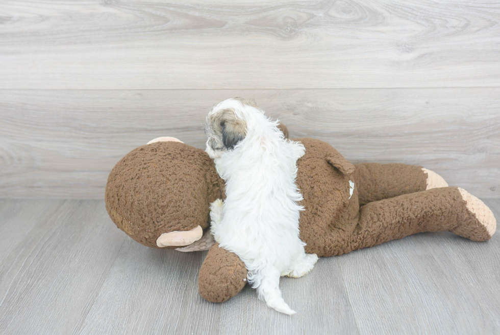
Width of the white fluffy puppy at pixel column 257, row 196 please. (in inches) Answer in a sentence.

The real-world width of the white fluffy puppy at pixel column 257, row 196 is close to 4.5 in.

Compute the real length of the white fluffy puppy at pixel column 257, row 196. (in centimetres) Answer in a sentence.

At its longest, the white fluffy puppy at pixel column 257, row 196 measures roughly 27.7 cm.

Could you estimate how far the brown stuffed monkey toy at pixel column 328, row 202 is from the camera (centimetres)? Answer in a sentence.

In camera coordinates, the brown stuffed monkey toy at pixel column 328, row 202 has a depth of 68.3 cm.

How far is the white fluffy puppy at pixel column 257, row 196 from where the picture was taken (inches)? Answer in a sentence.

In this image, the depth of the white fluffy puppy at pixel column 257, row 196 is roughly 25.0 in.

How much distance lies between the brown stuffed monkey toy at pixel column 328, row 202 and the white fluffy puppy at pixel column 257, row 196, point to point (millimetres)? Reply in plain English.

Straight-line distance, the brown stuffed monkey toy at pixel column 328, row 202 to the white fluffy puppy at pixel column 257, row 196: 108 mm.

